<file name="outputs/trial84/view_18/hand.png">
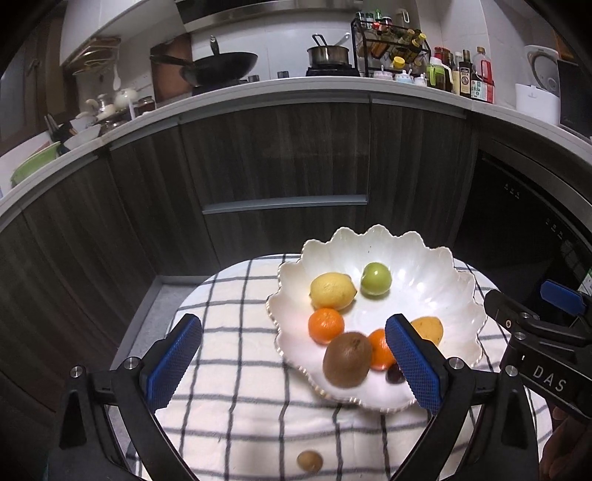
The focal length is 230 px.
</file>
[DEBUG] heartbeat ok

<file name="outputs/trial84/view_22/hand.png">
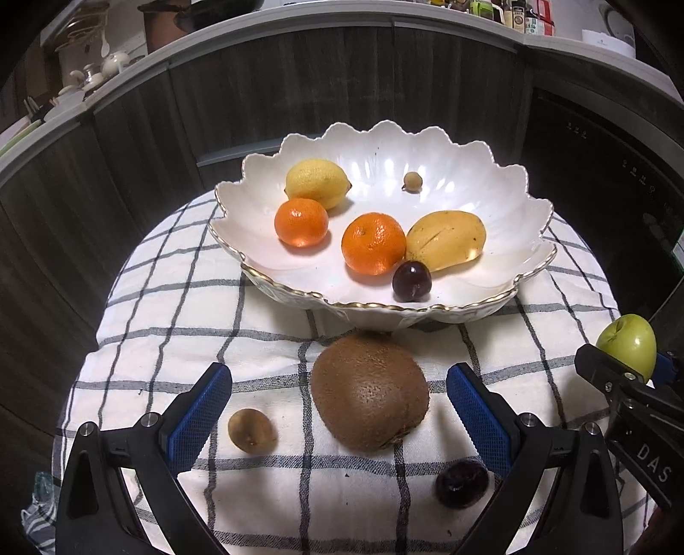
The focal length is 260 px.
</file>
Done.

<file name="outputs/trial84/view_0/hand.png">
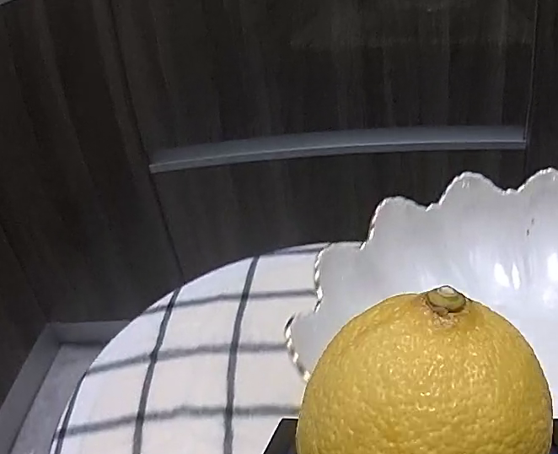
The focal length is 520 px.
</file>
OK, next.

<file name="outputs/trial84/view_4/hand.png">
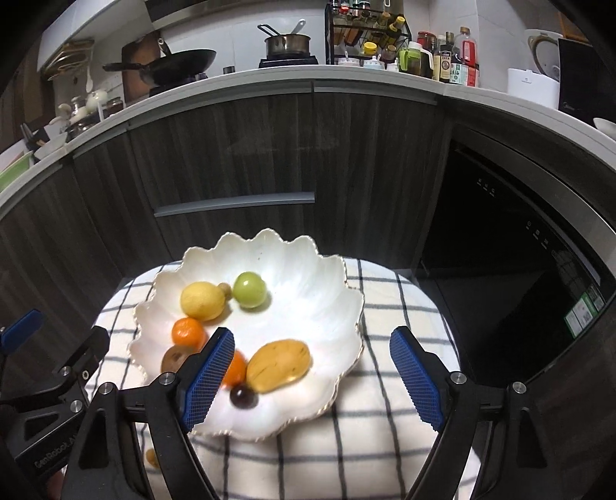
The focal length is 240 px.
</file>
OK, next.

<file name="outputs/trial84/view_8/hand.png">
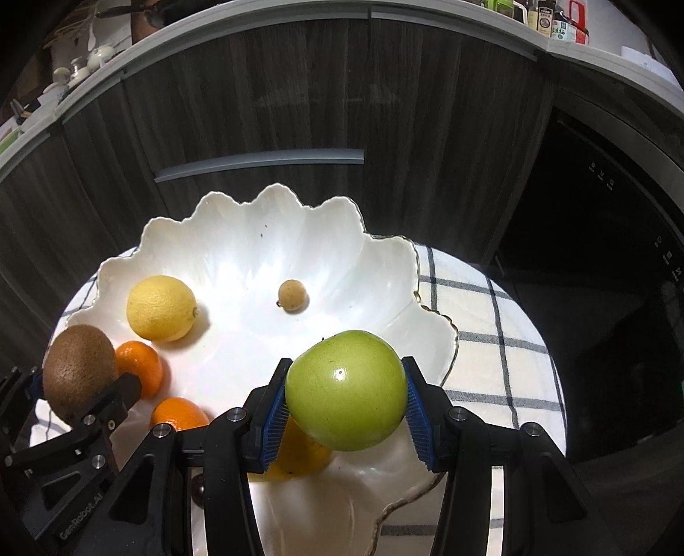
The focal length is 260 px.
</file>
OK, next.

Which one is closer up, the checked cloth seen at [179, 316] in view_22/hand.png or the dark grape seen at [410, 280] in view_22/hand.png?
the dark grape

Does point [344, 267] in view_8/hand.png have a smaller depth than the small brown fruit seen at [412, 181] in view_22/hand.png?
yep

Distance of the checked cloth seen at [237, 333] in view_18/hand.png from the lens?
approximately 30.7cm

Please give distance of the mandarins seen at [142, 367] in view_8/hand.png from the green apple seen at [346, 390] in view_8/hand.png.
approximately 16.1cm

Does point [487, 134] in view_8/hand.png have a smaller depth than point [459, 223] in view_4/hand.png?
yep

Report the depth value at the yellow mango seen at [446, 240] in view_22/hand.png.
approximately 17.9cm

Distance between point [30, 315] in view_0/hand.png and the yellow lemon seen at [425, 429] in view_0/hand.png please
approximately 113.4cm

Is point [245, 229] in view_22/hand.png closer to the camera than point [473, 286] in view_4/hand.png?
yep

